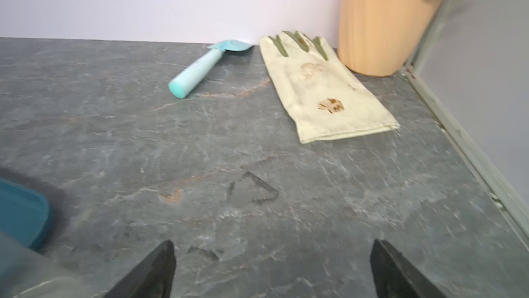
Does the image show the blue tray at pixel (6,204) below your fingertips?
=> No.
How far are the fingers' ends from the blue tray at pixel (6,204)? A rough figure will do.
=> I'd put it at 10 in.
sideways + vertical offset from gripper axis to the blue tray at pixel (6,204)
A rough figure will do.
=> Move 9 in left and 2 in down.
